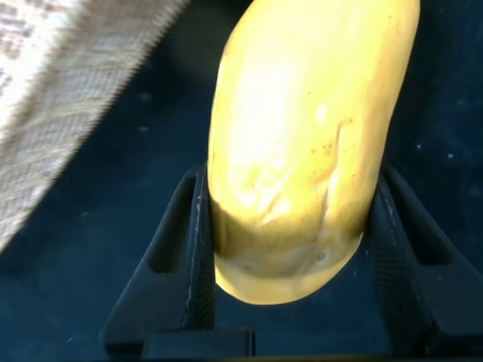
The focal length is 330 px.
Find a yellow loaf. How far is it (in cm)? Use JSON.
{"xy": [317, 54], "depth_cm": 8.0}
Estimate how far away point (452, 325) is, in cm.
6.7
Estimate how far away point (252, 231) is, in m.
0.10
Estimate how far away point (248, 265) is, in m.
0.11
